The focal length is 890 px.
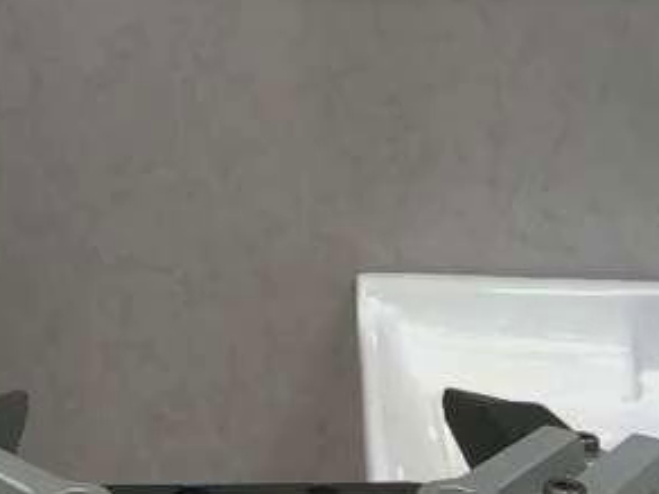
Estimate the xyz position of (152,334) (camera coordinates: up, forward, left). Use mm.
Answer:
(-78, 776, 156)

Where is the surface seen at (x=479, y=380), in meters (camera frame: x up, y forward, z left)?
(-0.092, 0.646, -0.101)

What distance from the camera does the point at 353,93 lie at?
71.4cm

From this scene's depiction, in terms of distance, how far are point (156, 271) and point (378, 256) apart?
18.8 cm

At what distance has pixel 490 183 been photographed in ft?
2.423

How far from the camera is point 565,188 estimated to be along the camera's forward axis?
741 millimetres

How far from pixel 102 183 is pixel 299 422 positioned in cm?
27.4

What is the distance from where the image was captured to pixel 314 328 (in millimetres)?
775

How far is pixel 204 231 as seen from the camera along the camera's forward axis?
747 millimetres

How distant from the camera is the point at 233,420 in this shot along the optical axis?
31.59 inches

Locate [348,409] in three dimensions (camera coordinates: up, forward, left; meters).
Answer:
(-0.141, 0.797, -0.014)

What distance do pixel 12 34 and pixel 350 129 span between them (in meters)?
0.287

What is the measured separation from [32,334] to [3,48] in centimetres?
25.5

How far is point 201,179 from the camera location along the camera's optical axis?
0.734 meters

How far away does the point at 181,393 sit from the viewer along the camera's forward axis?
79.3cm

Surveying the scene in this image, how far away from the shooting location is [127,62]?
0.702m

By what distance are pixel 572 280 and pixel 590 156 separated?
0.336 feet

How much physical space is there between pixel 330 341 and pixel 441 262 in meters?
0.116
